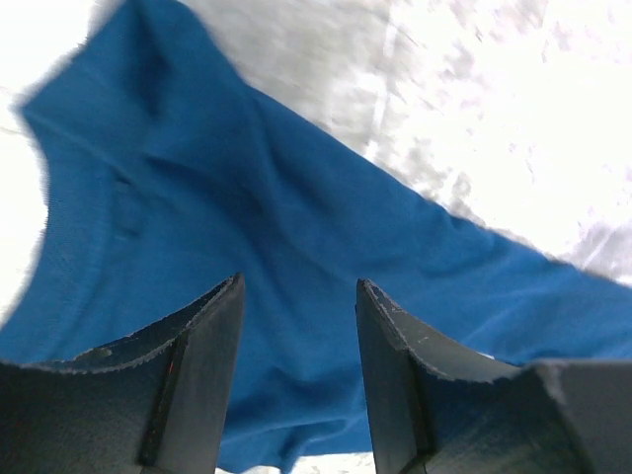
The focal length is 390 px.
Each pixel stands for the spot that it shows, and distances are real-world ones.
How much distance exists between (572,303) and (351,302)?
0.25m

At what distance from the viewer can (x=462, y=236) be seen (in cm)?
25.0

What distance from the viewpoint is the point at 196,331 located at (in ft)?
0.30

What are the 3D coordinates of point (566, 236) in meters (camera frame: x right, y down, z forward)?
(0.205, -0.002, 0.312)

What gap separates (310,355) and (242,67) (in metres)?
0.17

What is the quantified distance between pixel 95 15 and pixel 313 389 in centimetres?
22.7

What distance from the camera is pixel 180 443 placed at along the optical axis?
0.08m

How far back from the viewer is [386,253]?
0.23 meters

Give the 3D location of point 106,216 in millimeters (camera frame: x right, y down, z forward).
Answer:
(-90, -10, 167)

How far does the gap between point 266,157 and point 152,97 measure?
5.3 cm

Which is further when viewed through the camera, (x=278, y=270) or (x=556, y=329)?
(x=556, y=329)

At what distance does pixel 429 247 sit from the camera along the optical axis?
0.787 feet

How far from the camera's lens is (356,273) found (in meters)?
0.23

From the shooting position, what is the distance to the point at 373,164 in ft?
0.67

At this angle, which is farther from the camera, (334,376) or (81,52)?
(334,376)

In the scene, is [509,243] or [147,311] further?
[509,243]

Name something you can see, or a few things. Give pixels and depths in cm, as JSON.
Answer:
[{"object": "t-shirt", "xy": [247, 237], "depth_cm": 19.5}]

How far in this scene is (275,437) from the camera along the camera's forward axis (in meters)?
0.27
